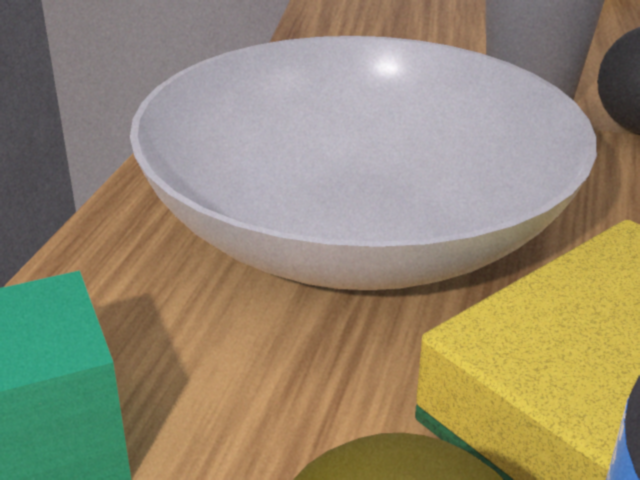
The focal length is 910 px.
the depth at the bowl at (362, 158)? (Unit: metres) Answer: I'd say 0.446 meters.
how far away is pixel (519, 170) from the camera in this shot
(Unit: metres) Answer: Around 0.406 meters.
What distance separates pixel (390, 87) from the camera? (Unit: metres) Answer: Looks like 0.456 meters.
